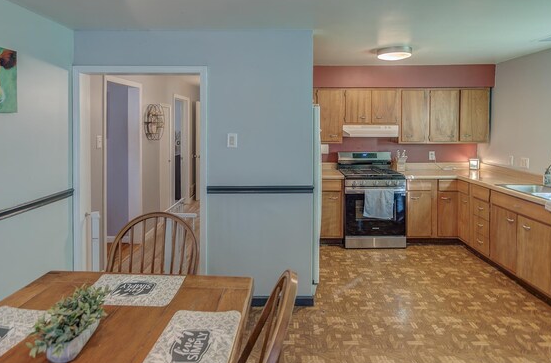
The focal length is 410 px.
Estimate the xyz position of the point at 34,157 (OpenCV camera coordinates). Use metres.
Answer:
(-1.59, -0.16, 2.67)

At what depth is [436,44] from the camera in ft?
12.5

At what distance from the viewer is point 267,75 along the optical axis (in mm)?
3192

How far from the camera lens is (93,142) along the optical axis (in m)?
4.05

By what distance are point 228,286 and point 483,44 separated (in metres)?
3.39

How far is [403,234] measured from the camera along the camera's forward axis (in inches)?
191

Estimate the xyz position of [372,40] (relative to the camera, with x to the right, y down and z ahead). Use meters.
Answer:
(0.83, -1.21, 3.60)

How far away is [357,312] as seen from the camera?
10.2 feet

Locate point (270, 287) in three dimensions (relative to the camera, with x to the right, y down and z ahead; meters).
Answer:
(-0.04, 0.85, 3.31)

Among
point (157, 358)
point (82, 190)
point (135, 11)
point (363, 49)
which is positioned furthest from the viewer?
point (363, 49)

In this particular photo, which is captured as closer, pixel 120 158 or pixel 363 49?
pixel 363 49

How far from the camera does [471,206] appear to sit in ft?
15.0

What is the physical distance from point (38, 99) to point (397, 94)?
395cm

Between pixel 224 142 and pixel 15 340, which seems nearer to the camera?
pixel 15 340

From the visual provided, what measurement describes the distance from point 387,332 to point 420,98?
10.7 feet

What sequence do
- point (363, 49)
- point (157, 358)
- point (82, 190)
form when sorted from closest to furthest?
1. point (157, 358)
2. point (82, 190)
3. point (363, 49)

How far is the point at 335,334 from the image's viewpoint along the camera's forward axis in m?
2.77

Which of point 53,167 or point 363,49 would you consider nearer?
point 53,167

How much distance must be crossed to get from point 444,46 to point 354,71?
1331mm

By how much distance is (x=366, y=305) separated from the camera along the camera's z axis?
10.7ft

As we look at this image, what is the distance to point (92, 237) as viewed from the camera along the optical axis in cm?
328

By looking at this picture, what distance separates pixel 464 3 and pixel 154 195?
14.2 ft

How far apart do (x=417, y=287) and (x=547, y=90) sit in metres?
2.29
